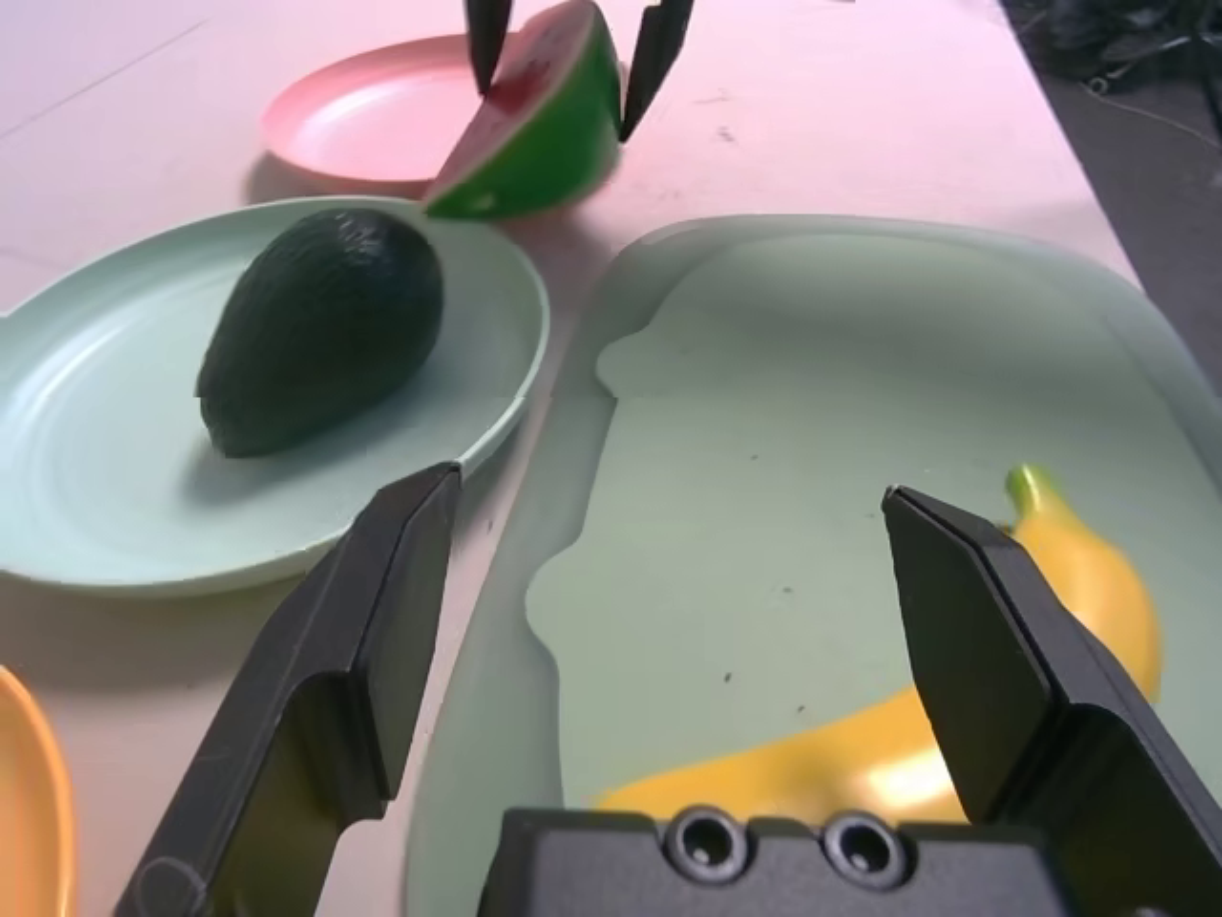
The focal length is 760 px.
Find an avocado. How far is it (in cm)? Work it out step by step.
Location: (333, 316)
Endpoints: (197, 392), (436, 255)
Size in pixels = √((436 − 197)² + (392 − 255)²) = 275 px
Physical size ≈ 8.2 cm
Distance = focal length × physical size / size in pixels = 760 × 8.2 / 275 = 22.7 cm
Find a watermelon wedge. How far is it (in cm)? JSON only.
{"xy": [541, 142], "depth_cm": 28.4}
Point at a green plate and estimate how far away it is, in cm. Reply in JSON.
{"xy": [121, 501], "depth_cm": 23.1}
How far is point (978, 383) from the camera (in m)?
0.263
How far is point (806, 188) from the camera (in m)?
0.365
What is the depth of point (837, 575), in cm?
20.7
